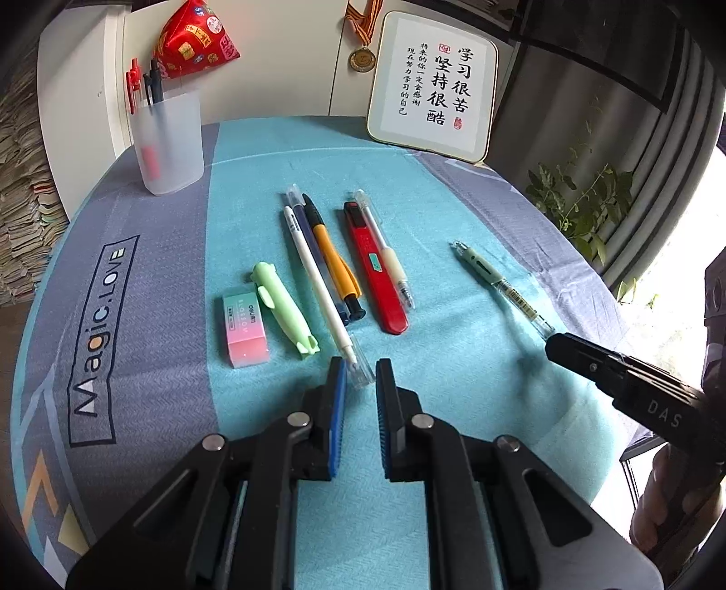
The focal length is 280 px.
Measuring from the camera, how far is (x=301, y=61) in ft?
1.48

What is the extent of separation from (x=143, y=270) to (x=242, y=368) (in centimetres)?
11.2

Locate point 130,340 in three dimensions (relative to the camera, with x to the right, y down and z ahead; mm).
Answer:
(-134, 25, 117)

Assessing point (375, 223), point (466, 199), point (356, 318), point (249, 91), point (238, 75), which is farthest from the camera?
point (249, 91)

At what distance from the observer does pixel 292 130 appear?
34.3 centimetres

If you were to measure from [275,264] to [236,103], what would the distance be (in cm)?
57.6

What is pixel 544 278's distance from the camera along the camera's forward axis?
8.60 inches

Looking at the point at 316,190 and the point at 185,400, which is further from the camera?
the point at 316,190

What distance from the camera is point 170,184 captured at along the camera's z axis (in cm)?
20.5

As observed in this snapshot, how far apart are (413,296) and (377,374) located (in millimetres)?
78

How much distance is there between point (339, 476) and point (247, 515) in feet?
0.24

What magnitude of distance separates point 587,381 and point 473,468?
168 mm

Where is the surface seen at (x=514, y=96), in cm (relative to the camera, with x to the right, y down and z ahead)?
(49.9, -66.8, 65.0)

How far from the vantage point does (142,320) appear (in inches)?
4.97

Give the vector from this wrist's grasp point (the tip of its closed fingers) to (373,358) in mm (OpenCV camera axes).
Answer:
(5, -2, 13)

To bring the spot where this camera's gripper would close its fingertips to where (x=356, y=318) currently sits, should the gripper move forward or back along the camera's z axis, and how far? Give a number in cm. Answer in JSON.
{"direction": "forward", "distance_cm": 2.4}

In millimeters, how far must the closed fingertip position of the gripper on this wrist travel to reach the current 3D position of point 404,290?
62

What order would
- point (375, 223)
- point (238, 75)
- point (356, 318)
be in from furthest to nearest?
point (238, 75)
point (375, 223)
point (356, 318)

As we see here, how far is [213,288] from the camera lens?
152mm

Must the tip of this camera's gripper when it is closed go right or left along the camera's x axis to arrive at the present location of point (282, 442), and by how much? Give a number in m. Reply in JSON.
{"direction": "left", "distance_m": 0.022}

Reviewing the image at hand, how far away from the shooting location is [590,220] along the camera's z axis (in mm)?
498

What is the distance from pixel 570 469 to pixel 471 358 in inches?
4.10

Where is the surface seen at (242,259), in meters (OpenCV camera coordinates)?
(-0.081, -0.025, 0.171)

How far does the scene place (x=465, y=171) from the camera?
347 mm

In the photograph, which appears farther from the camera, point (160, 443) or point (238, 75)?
point (238, 75)

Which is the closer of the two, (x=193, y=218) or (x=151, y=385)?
(x=151, y=385)

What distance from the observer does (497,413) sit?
0.13 m
